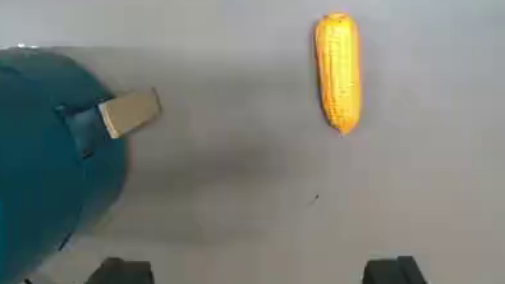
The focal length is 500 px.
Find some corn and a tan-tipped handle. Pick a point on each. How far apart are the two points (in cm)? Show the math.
Corn: at (338, 71), depth ≈ 54.1 cm
Tan-tipped handle: at (127, 110), depth ≈ 50.4 cm
Offset in the image plane ≈ 22.3 cm
Depth offset = 54.1 - 50.4 = 3.7 cm
Distance = sqrt(offset in the image plane^2 + depth offset^2) = sqrt(22.3^2 + 3.7^2) = 22.6 cm
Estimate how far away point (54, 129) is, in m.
0.440
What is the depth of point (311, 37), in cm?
57.6
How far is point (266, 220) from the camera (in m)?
0.616
